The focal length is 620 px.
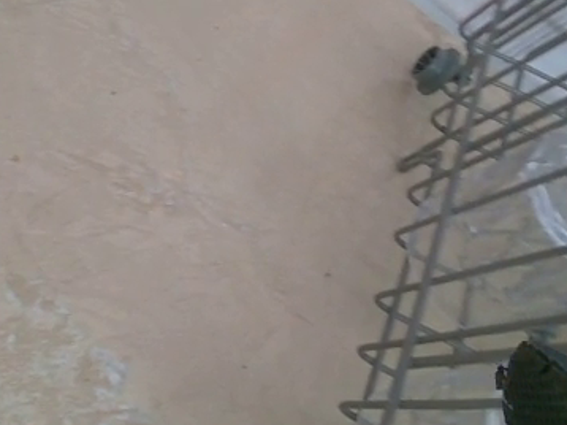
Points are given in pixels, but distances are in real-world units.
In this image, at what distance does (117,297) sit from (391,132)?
222 mm

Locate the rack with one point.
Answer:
(458, 265)

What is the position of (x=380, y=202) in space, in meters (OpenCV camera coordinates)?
(0.060, -0.007, 0.402)

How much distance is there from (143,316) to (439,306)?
189mm

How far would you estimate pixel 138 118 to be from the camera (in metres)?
0.33

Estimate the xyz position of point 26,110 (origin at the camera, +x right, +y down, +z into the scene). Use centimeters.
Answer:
(-13.1, -5.2, 29.8)

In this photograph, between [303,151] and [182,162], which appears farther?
[303,151]

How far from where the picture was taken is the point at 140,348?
0.30 m

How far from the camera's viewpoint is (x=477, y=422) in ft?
1.25

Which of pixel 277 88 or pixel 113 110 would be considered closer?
pixel 113 110

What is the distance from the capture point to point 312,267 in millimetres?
361

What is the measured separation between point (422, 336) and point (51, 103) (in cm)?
23.6

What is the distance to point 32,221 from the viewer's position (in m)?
0.28

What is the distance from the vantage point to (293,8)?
0.42 meters

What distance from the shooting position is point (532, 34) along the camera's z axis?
51.6 cm

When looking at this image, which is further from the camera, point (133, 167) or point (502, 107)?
point (502, 107)

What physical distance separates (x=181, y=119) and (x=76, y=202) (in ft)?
0.26

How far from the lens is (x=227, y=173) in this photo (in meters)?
0.35
